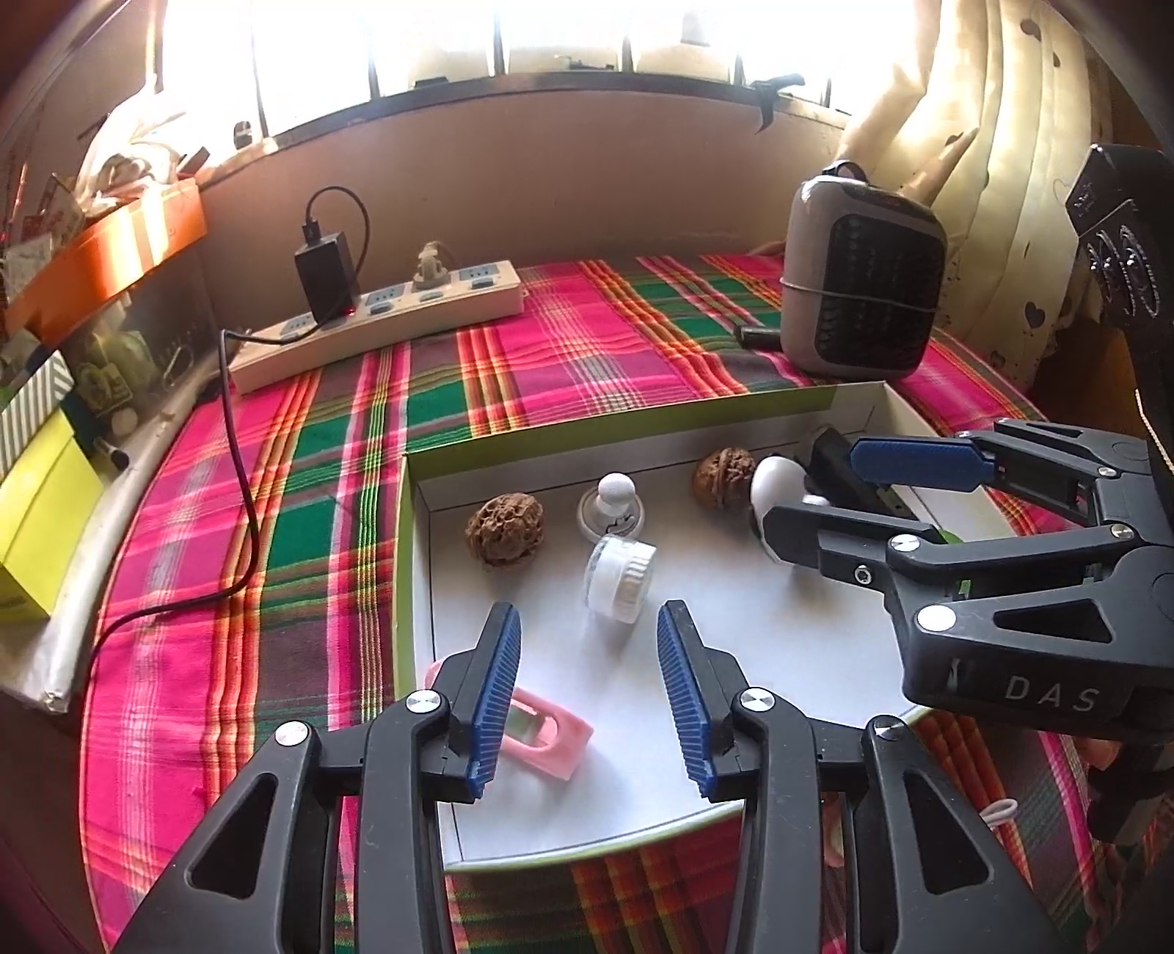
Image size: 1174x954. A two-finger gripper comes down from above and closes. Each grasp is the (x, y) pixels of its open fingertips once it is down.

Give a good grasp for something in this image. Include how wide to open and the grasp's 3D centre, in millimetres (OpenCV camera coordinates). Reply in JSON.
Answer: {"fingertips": [[552, 606], [669, 597]], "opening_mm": 41, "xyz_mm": [8, 36, 153]}

